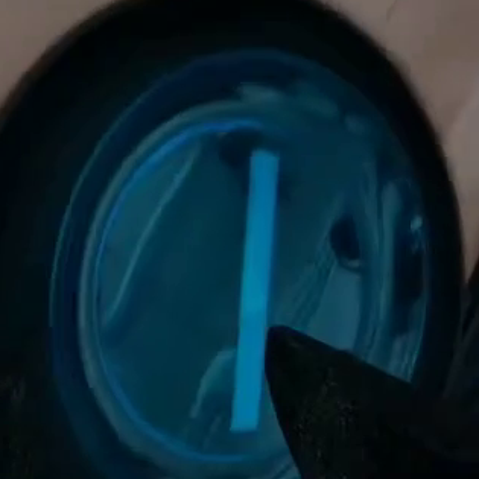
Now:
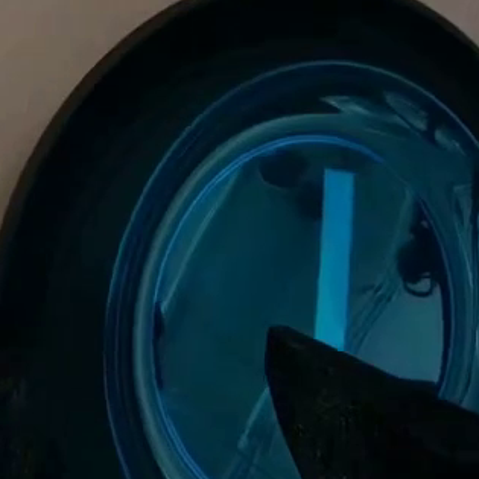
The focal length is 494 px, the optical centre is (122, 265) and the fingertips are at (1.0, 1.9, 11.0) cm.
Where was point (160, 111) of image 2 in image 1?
[99, 99]
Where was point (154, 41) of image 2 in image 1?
[91, 36]
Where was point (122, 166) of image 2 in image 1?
[65, 149]
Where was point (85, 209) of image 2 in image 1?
[32, 188]
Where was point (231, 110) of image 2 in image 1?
[165, 97]
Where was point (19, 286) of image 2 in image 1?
out of view
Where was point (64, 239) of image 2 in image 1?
[12, 216]
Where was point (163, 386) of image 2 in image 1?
[110, 351]
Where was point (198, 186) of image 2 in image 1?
[135, 165]
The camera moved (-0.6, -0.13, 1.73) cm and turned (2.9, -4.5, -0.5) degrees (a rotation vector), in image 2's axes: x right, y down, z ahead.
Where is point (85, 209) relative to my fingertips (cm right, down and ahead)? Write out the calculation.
Same point in image 1: (32, 188)
Lens distortion: small, but the point shifts too little to triangulate reliably
Estimated depth ≈ 12.6 cm
Right of the camera = (x − centre x) × depth / focal length = (85 − 122) × 12.6 / 494 = -0.9 cm
Down from the camera = (y − centre y) × depth / focal length = (209 − 265) × 12.6 / 494 = -1.4 cm
Offset = (right, down, depth) − fingertips = (-0.9, -1.4, 12.6) − (1.0, 1.9, 11.0) = (-1.9, -3.3, 1.6) cm
Is that point where the fingertips would close? no
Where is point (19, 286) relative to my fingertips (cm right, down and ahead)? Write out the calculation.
Same point in image 1: out of view, so can't triangulate
Estimated depth ≈ 11.7 cm
Right of the camera = (x − centre x) × depth / focal length = (19 − 122) × 11.7 / 494 = -2.4 cm
Down from the camera = (y − centre y) × depth / focal length = (286 − 265) × 11.7 / 494 = 0.5 cm
Offset = (right, down, depth) − fingertips = (-2.4, 0.5, 11.7) − (1.0, 1.9, 11.0) = (-3.4, -1.4, 0.7) cm
Is that point where the fingertips would close? maybe
